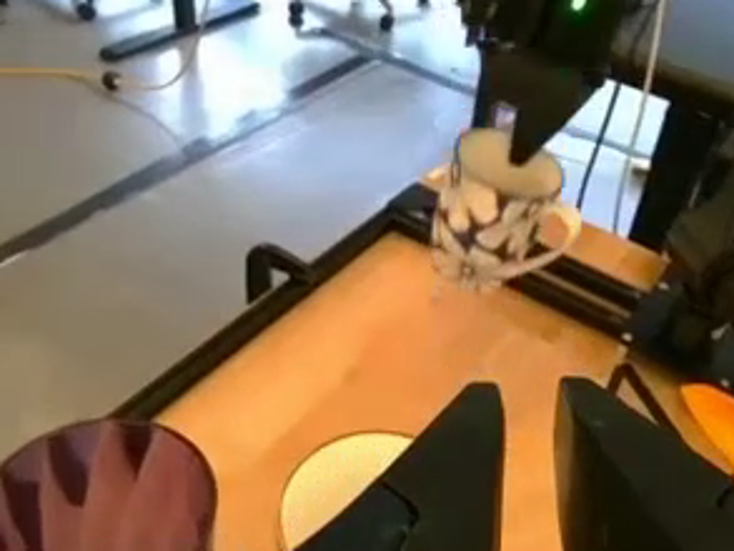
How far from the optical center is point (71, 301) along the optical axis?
2069mm

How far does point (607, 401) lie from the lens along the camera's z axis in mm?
93

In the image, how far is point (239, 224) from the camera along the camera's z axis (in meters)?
2.37

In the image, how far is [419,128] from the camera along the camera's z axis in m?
2.88

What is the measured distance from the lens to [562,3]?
1.694ft

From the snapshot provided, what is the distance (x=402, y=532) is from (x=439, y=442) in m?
0.02

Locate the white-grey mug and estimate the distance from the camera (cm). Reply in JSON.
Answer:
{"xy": [487, 234], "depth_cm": 59.1}

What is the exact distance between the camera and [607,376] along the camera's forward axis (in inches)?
31.51

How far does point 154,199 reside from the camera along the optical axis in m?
2.44

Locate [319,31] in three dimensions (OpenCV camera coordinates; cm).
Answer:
(-18.9, -101.7, 342.7)

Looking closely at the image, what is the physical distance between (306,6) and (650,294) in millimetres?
3060

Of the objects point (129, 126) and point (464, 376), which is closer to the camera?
point (464, 376)

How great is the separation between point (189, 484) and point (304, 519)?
56 millimetres

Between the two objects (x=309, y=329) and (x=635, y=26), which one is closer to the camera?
(x=309, y=329)

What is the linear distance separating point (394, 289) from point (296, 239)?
1474 mm

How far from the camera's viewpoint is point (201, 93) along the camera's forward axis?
2.96m

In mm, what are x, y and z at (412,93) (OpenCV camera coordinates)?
(178, -687, 3080)

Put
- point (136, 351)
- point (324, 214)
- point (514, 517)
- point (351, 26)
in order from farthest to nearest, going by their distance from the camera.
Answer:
1. point (351, 26)
2. point (324, 214)
3. point (136, 351)
4. point (514, 517)
